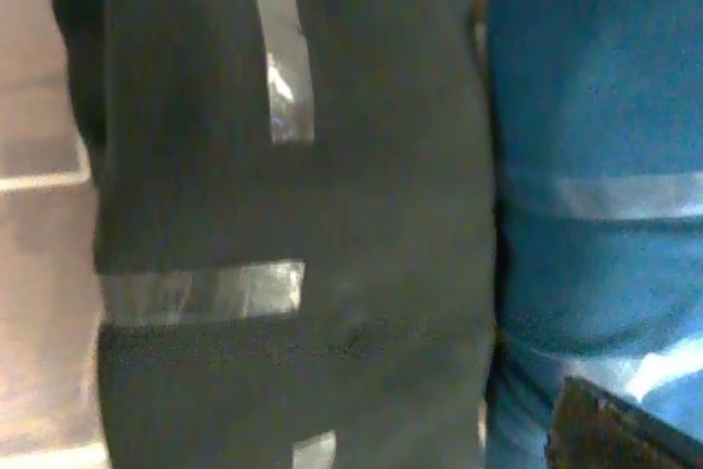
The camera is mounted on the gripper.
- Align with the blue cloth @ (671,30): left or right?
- For the blue cloth, it's right.
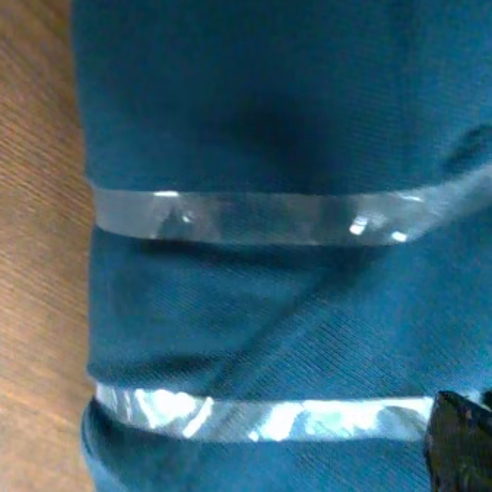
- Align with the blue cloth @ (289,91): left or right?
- For the blue cloth @ (289,91), it's right.
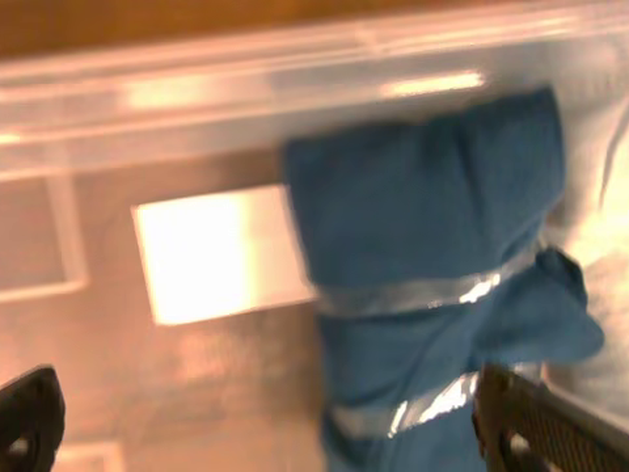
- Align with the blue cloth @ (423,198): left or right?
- For the blue cloth @ (423,198), it's right.
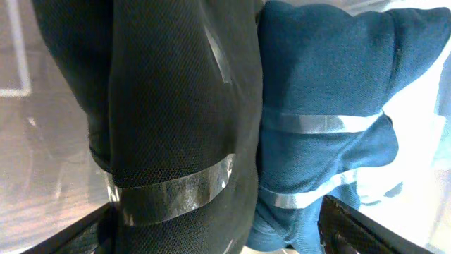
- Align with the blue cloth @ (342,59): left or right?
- For the blue cloth, it's right.
